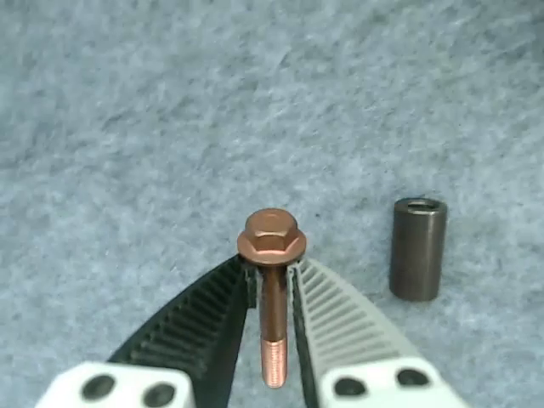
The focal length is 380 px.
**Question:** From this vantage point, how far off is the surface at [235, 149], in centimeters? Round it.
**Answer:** 15 cm

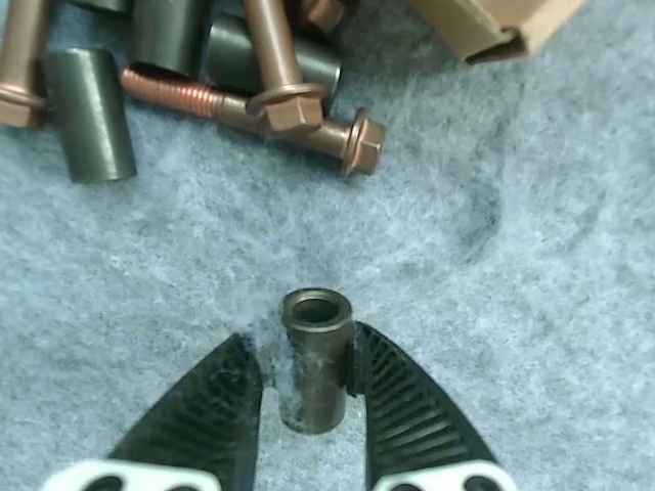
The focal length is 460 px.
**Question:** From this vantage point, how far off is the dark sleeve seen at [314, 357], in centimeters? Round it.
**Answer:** 11 cm

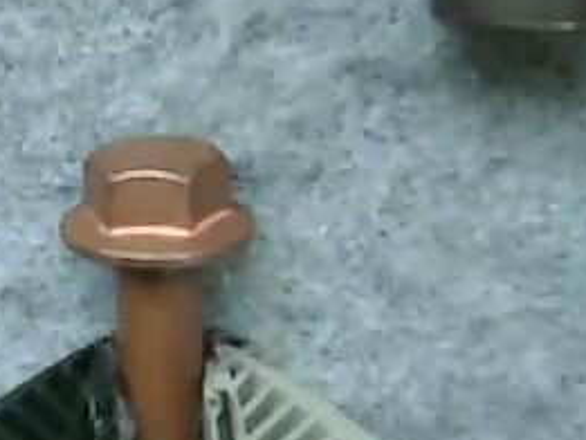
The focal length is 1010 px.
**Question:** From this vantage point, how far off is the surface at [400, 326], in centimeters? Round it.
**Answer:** 11 cm

